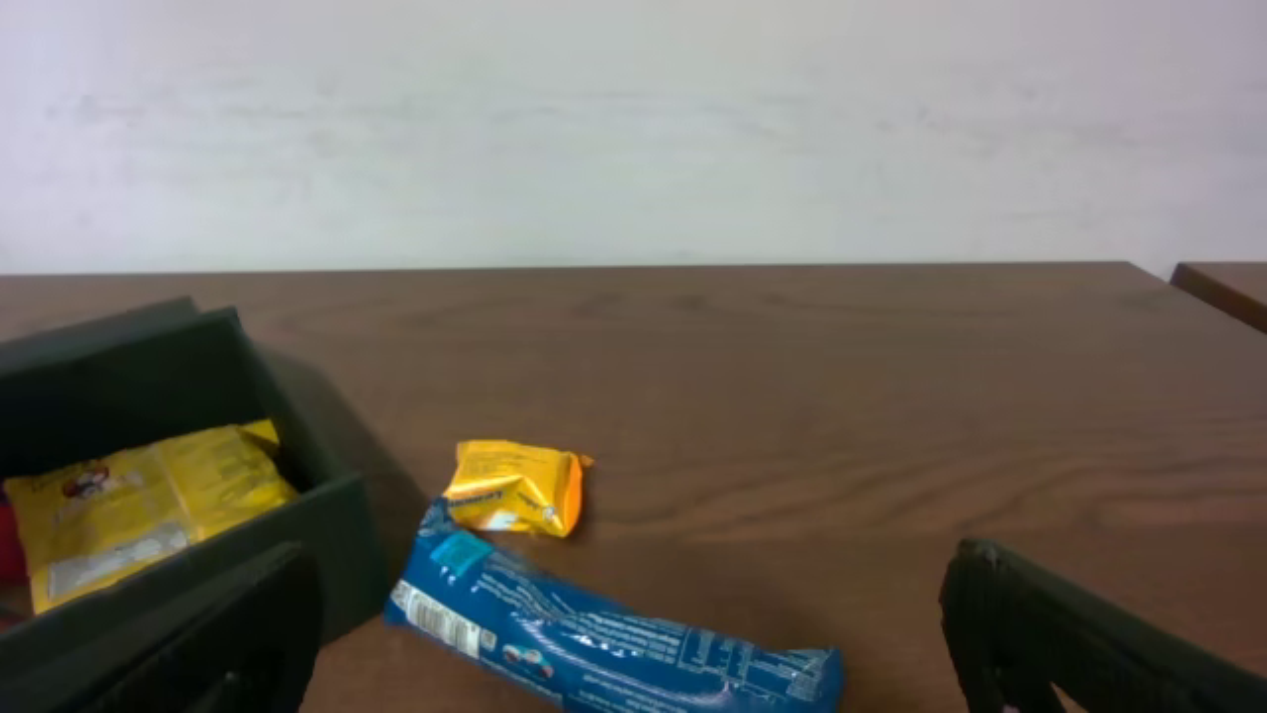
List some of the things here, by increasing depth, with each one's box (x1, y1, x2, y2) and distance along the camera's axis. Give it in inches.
blue snack package: [384, 499, 845, 713]; 8.9 in
yellow snack packet: [4, 420, 297, 614]; 10.3 in
yellow snack packet: [443, 440, 592, 537]; 12.0 in
dark green box: [0, 301, 388, 679]; 12.7 in

